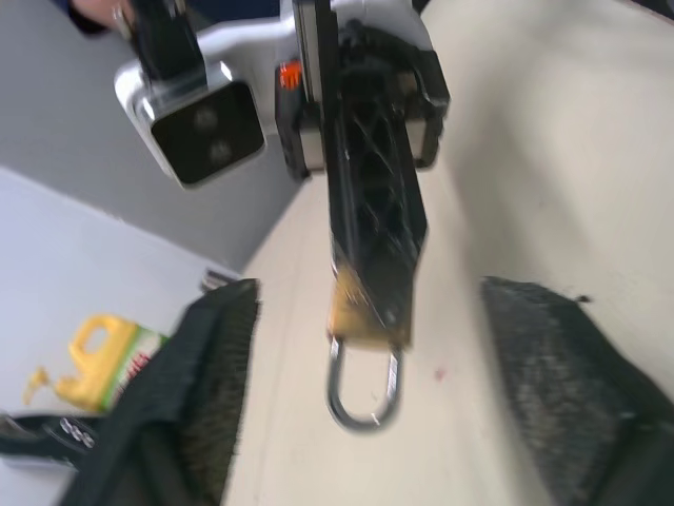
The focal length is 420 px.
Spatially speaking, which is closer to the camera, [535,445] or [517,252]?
[535,445]

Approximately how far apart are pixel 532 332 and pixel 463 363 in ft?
0.421

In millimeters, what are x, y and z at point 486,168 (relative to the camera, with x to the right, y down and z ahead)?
(91, -53, 252)

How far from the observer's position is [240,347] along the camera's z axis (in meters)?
0.086

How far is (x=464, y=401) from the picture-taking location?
0.189 metres

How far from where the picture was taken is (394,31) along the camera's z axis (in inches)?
5.67

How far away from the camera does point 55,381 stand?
1.678ft

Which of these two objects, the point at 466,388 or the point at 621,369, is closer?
the point at 621,369

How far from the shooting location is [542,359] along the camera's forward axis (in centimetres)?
7.5

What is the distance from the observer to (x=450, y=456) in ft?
0.596

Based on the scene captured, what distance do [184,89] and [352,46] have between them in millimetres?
63

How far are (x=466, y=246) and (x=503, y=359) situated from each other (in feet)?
0.500

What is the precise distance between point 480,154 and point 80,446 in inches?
18.50

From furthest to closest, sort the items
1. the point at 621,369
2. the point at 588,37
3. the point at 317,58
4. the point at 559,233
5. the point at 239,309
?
the point at 588,37 → the point at 559,233 → the point at 317,58 → the point at 239,309 → the point at 621,369

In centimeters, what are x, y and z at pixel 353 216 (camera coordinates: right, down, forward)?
(0.5, -1.1, 12.3)

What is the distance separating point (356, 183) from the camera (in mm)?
127

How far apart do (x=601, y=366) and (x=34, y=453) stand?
1.765 feet

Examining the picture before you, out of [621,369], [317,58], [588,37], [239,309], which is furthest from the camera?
[588,37]

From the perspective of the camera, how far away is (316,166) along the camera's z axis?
164 mm

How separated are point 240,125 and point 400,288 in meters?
0.101

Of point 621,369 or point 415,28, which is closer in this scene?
point 621,369

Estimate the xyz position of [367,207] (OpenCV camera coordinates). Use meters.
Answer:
(0.009, -0.014, 0.124)

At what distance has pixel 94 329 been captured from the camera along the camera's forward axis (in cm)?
54.8
